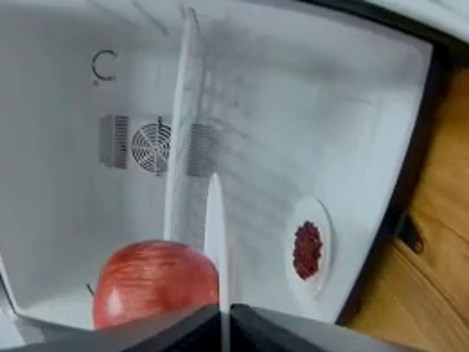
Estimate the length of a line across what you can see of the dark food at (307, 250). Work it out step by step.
Physical size ≈ 8.1 cm
Endpoints: (307, 221), (307, 277)
Size in pixels = 277 - 221 = 56 px
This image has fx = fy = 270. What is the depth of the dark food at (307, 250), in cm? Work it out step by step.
Depth = focal length × physical size / size in pixels = 270 × 8.1 / 56 = 39.1 cm
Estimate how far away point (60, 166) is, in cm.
36.0
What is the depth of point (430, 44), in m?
0.196
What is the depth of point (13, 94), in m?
0.238
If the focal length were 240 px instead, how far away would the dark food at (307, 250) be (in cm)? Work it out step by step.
Depth = focal length × physical size / size in pixels = 240 × 8.1 / 56 = 34.7 cm
